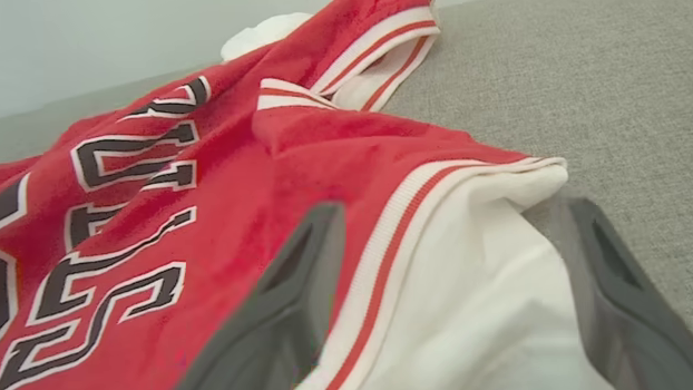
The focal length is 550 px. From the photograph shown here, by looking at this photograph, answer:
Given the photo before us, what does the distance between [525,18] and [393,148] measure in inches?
7.54

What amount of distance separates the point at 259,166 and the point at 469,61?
0.128 meters

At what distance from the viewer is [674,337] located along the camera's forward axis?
0.068m

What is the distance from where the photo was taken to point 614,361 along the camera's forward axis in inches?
2.98

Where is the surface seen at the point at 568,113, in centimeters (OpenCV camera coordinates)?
(9.7, -3.7, 22.7)

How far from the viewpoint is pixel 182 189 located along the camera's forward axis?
0.877 feet

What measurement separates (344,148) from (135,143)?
0.376ft

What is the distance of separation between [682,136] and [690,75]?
0.047 meters

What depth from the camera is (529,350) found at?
0.469 feet

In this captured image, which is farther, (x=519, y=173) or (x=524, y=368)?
(x=519, y=173)

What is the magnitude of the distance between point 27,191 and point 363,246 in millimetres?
156

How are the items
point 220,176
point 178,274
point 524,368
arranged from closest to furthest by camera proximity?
1. point 524,368
2. point 178,274
3. point 220,176

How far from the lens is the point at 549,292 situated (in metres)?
0.142

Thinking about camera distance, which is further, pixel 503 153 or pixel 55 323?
pixel 55 323

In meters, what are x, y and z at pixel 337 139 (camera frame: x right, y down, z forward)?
(-0.003, -0.021, 0.209)

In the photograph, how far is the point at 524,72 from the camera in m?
0.265

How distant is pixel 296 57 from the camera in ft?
0.988

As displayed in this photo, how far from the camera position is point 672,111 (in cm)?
20.4

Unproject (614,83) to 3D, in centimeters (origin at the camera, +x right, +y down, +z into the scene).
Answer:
(12.2, -5.3, 23.3)

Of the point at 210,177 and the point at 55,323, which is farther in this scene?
the point at 210,177

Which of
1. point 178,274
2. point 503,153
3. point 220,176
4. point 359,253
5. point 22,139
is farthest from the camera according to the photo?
point 22,139

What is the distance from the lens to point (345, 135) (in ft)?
0.694
